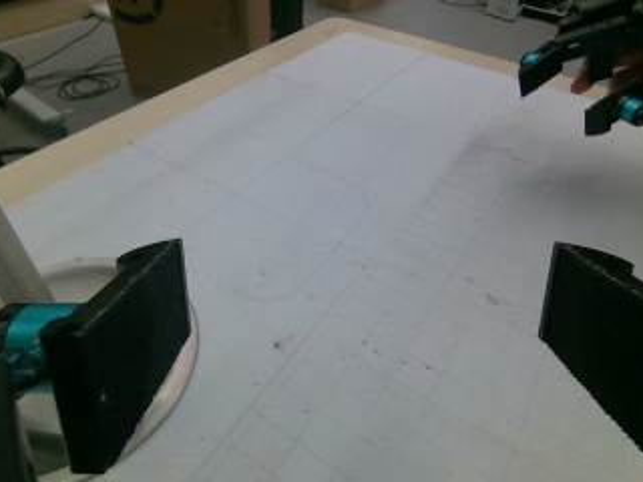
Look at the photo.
(1) Give me the range from the camera to pixel (39, 223). No need to be exact. Reply in plain English.
Solution: The camera's distance to pixel (39, 223) comes out to 322 millimetres.
(2) Taking pixel (356, 416) as the closer one, how much farther is pixel (33, 189)? No need to be exact. Reply in plain English.
Solution: Pixel (33, 189) sits deeper in the scene than pixel (356, 416), by 125 millimetres.
(3) Estimate depth: pixel (101, 53). No need to be exact. Reply in plain English.
Solution: Pixel (101, 53) has a depth from the camera of 2120 millimetres.
(4) How far apart, point to point, are pixel (131, 213) and pixel (344, 316)? No need to be exact. Reply in plain English.
Solution: Taking depth into account, pixel (131, 213) and pixel (344, 316) are 184 millimetres apart.
(5) How far away from the viewer does pixel (344, 316) sit? No need to be exact. Reply in plain English.
Solution: The z-distance from the camera to pixel (344, 316) is 277 millimetres.
(6) Could you estimate how far pixel (131, 213) is from the camera? No need to be exact. Reply in plain English.
Solution: Along the camera's viewing axis, pixel (131, 213) is 335 millimetres out.
